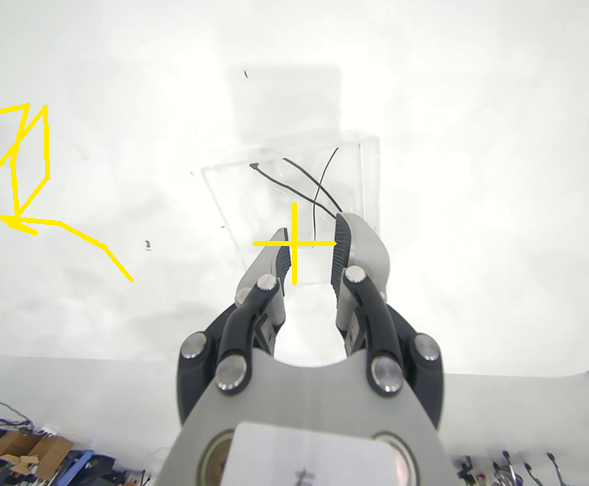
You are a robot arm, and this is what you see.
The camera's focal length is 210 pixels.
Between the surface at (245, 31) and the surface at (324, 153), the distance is 3.0 in.
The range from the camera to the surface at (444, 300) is 8.4 in.
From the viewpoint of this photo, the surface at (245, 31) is 4.3 in away.
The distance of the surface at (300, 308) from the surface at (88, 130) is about 8.9 in.
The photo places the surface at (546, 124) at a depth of 4.9 in.
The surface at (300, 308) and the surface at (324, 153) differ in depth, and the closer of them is the surface at (324, 153).
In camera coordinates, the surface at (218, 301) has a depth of 9.0 in.
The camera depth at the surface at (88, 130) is 5.5 in.
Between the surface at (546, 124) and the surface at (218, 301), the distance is 12.0 in.
